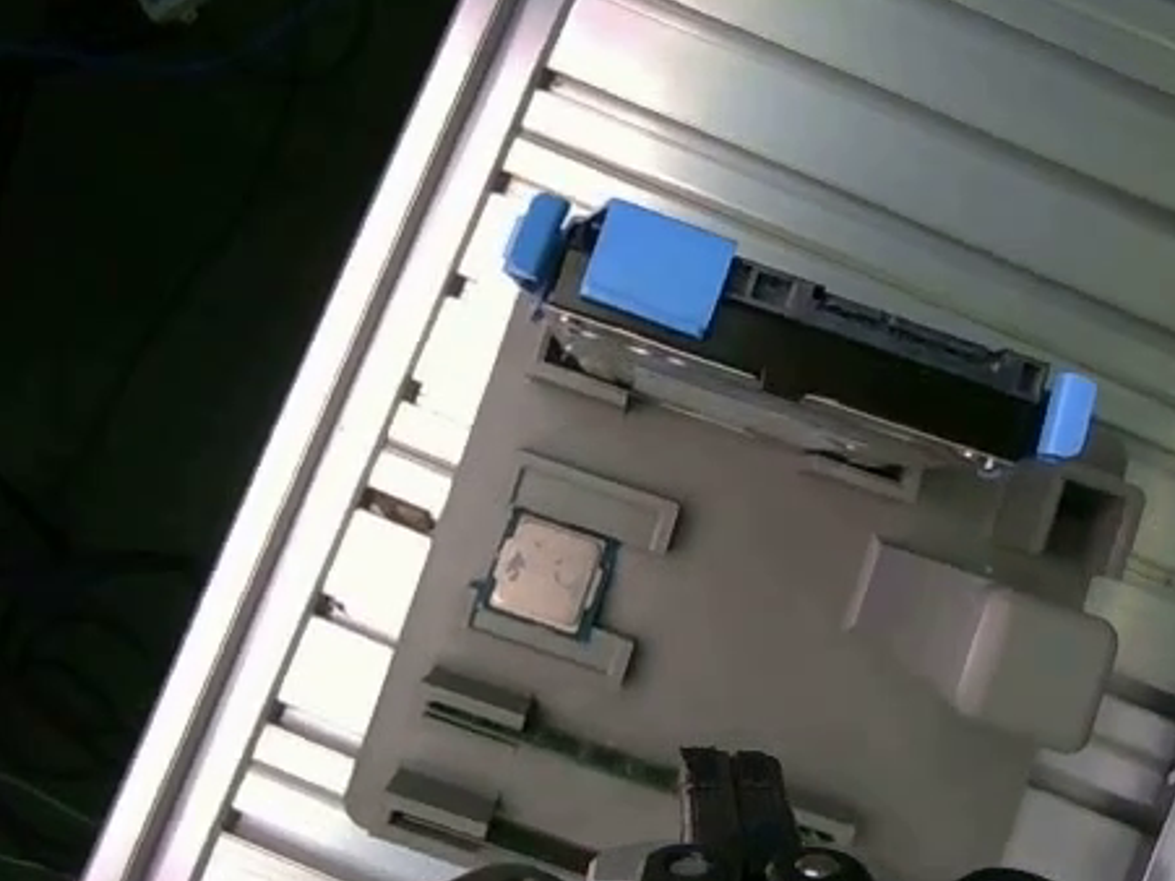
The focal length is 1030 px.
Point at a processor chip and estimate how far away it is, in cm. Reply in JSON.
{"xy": [545, 577], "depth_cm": 33.9}
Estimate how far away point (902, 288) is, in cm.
36.3
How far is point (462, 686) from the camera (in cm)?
33.1
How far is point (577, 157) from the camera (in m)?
0.365
